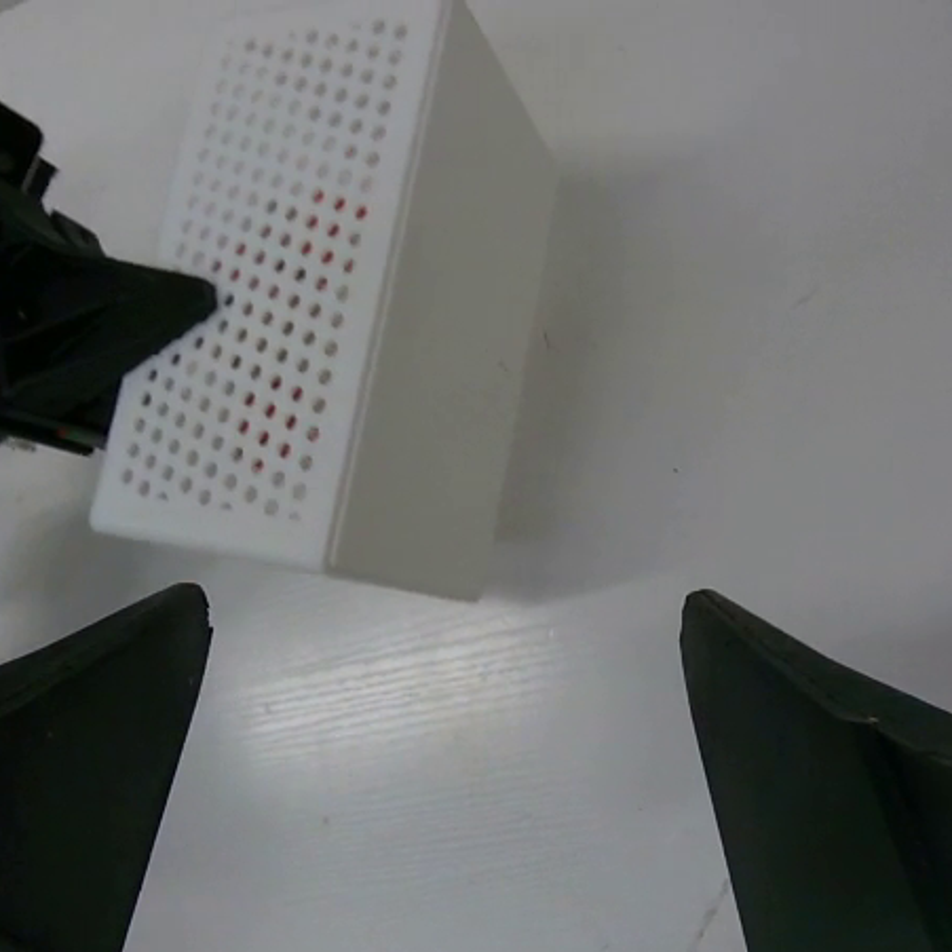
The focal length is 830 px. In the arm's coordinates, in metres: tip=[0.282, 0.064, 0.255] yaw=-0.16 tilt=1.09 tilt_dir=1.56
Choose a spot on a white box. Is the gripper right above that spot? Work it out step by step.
White box: at (366, 174)
Where the gripper would land: (610, 643)
Offset right in the image ≈ -0.055 m
Offset up in the image ≈ 0.148 m
Image right, in the arm's axes = (cos(yaw), sin(yaw)) = (cos(-0.16), sin(-0.16)) = (0.987, -0.159)
Image up, in the arm's axes = (-sin(yaw), cos(yaw)) = (0.159, 0.987)
Move = offset right × image right + offset up × image up = -0.055 × (0.987, -0.159) + 0.148 × (0.159, 0.987) = (-0.031, 0.155) m
New position = tip + move = (0.282, 0.064) + (-0.031, 0.155) = (0.251, 0.219) m
Length of the move = √((-0.031)² + 0.155²) = 0.158 m
Lined up (within 0.02 m)? 0.158 ≥ 0.02, so no
